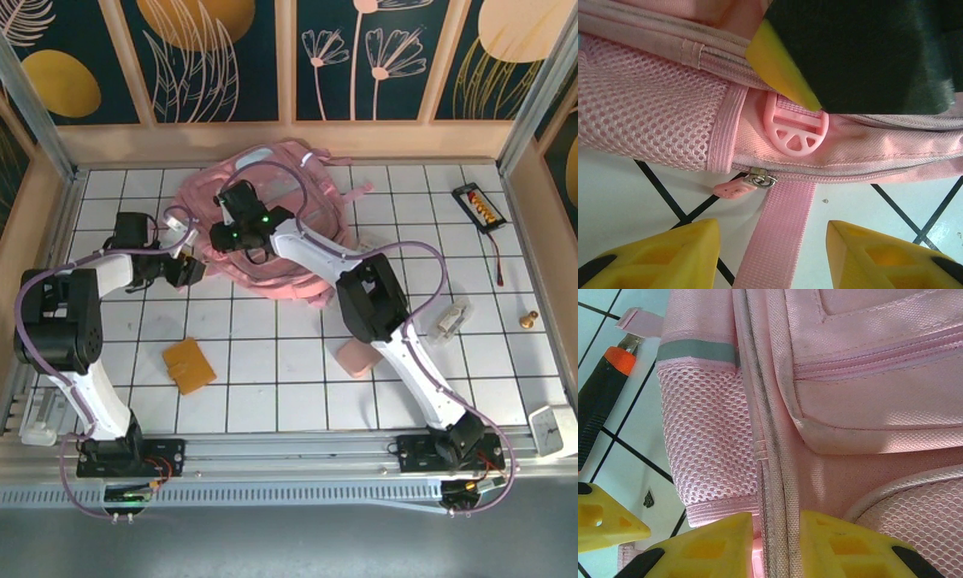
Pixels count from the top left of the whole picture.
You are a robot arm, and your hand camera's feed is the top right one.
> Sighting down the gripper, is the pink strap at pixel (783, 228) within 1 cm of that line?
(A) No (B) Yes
(A)
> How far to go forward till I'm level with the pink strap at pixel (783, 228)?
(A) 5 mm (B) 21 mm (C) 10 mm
(B)
